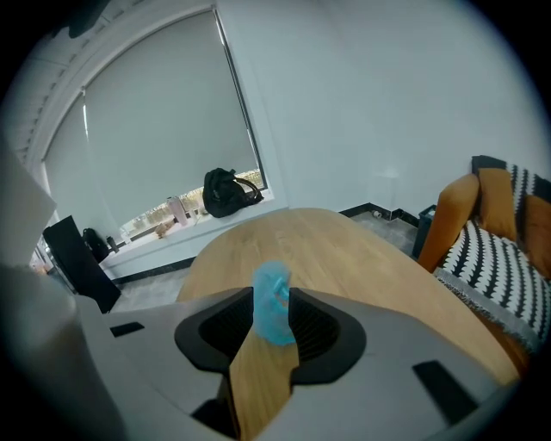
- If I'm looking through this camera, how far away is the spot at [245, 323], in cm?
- About 9 centimetres
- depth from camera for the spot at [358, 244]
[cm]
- About 26 centimetres
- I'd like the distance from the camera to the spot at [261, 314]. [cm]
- About 16 centimetres
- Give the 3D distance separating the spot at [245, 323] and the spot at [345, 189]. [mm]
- About 1222 millimetres
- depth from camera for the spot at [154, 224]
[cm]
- About 114 centimetres
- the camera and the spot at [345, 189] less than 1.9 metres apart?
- Yep
